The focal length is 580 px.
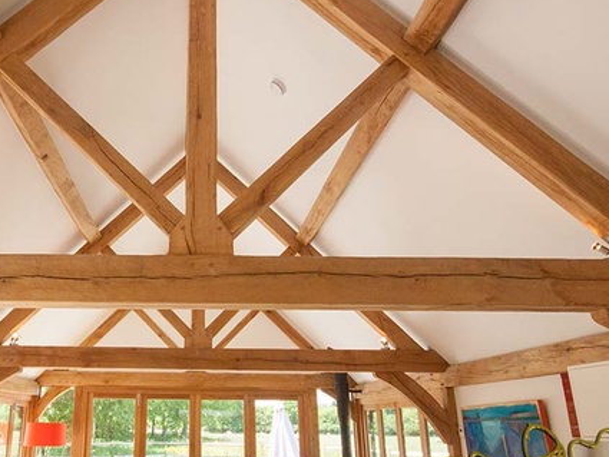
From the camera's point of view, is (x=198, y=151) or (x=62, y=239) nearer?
(x=198, y=151)

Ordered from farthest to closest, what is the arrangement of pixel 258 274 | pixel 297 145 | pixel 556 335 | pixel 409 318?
pixel 409 318
pixel 556 335
pixel 297 145
pixel 258 274

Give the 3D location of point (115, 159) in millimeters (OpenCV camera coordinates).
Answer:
(-1178, -430, 3476)

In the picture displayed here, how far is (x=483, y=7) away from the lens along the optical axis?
3.27m

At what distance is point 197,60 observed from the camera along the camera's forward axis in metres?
3.32

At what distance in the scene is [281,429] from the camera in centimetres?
969

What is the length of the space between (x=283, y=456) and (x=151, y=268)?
734cm

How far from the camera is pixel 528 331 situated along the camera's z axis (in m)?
5.52

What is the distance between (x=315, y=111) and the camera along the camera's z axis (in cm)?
501

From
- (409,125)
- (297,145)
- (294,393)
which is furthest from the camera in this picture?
(294,393)

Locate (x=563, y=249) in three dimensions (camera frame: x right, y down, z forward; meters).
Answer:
(1.67, 0.14, 4.27)

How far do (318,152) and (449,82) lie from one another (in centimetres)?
85

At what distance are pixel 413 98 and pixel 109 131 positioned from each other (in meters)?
2.68

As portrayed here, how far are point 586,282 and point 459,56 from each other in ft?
4.72

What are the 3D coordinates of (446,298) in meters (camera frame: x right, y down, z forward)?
(0.71, 0.36, 3.25)

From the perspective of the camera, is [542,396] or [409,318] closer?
[542,396]

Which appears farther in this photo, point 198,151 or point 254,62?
point 254,62

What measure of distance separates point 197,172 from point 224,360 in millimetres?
4367

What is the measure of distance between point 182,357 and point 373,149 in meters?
3.71

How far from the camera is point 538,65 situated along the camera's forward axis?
10.9ft

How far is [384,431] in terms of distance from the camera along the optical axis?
938 centimetres

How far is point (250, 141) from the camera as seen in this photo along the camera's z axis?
6.08m

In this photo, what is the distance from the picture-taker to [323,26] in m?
4.17
